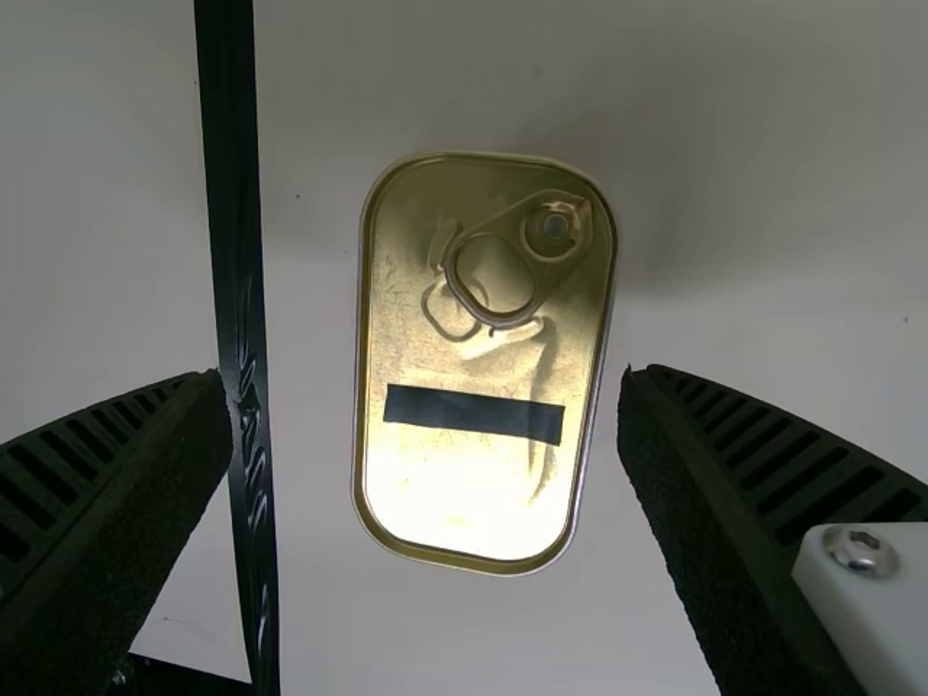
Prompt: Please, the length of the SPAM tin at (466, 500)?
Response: approx. 100 mm

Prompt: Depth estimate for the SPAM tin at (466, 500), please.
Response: approx. 142 mm

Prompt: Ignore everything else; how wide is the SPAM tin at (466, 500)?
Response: approx. 57 mm

